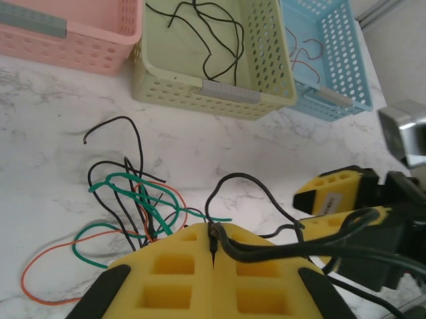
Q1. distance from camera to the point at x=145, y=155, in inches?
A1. 12.3 inches

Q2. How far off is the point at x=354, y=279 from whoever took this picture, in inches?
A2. 7.4 inches

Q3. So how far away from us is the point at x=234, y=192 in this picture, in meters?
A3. 0.361 meters

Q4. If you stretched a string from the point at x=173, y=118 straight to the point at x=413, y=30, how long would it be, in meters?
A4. 0.745 meters

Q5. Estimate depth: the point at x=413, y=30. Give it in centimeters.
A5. 69.1 centimeters

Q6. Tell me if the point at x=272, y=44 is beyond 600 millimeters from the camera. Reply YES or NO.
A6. NO

